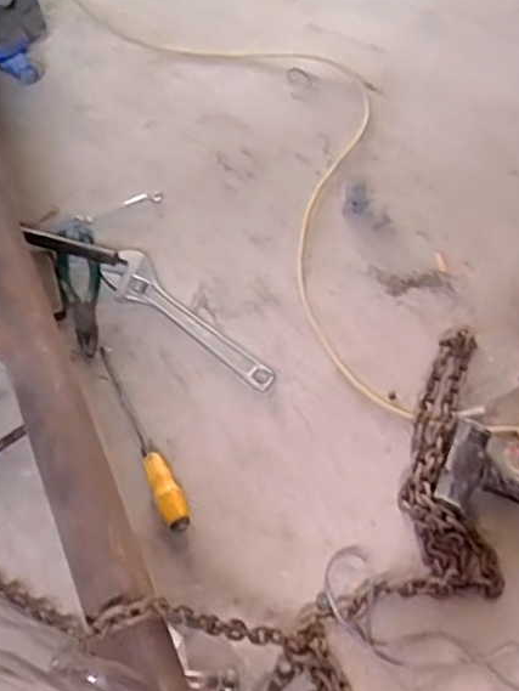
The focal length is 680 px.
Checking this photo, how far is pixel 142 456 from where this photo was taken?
32.12 inches

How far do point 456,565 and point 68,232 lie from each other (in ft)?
2.203

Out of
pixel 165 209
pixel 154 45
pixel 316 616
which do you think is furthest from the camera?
pixel 154 45

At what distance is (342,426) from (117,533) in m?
0.335

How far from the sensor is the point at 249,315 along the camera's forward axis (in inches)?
36.58

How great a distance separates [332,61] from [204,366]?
0.599 meters

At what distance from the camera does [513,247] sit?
0.991 meters

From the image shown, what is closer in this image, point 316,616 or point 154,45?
point 316,616

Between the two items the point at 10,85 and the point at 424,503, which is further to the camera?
the point at 10,85

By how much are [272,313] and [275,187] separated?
8.89 inches

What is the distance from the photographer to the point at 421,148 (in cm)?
106.8

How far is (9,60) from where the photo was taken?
1082 mm

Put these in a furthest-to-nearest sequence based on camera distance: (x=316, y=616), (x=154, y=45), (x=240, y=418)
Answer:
1. (x=154, y=45)
2. (x=240, y=418)
3. (x=316, y=616)

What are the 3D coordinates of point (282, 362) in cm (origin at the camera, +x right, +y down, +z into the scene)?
(3.0, 2.2, 89.6)

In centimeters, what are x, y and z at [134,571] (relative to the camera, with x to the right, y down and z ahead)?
(-11.0, 19.7, 60.8)

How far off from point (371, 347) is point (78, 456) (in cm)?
41.9

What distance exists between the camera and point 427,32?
1.200 meters

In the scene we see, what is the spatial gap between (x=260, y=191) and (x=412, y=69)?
14.23 inches

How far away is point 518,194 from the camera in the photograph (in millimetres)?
1046

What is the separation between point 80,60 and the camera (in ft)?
3.766

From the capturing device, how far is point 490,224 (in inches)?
39.76

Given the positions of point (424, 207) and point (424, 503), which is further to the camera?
point (424, 207)

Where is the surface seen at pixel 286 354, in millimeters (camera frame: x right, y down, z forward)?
(35, 11, 900)
